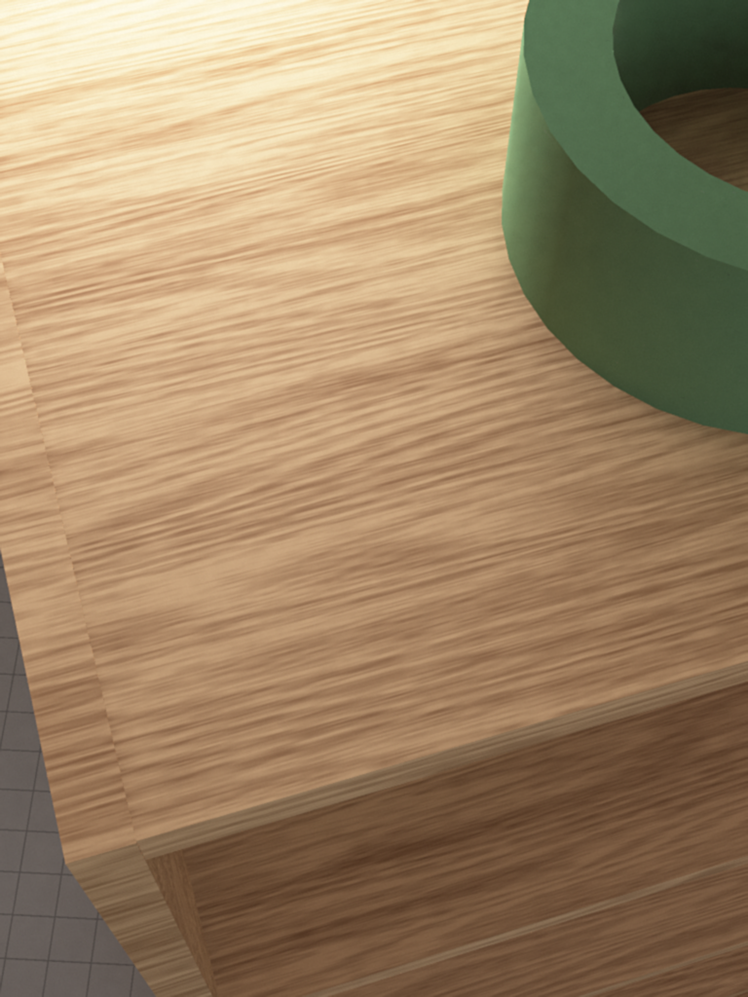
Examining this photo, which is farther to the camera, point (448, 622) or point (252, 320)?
point (252, 320)

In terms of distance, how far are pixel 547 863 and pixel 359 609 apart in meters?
0.19

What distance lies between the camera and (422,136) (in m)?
0.32

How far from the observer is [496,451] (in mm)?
283

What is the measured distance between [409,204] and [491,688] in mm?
111

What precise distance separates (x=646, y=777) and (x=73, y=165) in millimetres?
249

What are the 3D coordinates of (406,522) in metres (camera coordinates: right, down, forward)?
(0.006, 0.005, 0.275)

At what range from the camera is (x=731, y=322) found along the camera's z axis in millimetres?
257

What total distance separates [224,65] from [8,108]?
49 millimetres

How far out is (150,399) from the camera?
0.29 m

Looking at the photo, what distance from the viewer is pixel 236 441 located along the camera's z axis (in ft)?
0.93

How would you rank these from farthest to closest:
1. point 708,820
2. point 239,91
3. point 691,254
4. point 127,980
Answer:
point 127,980
point 708,820
point 239,91
point 691,254

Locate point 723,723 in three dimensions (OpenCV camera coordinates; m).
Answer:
(0.108, 0.070, 0.449)

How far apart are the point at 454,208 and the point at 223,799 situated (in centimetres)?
13.7

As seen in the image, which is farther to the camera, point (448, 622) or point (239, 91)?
point (239, 91)

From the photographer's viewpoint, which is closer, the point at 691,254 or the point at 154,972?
the point at 691,254

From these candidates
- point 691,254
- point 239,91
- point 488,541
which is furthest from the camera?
point 239,91

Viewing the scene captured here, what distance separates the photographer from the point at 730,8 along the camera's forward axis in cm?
30.8

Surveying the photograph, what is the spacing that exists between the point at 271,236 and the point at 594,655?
0.11m

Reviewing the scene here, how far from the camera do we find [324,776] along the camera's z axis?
0.25 meters

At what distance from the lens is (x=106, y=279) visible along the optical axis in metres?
0.30

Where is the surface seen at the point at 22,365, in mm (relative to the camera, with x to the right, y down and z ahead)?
(-70, -27, 291)

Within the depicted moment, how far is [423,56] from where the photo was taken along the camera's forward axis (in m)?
0.33
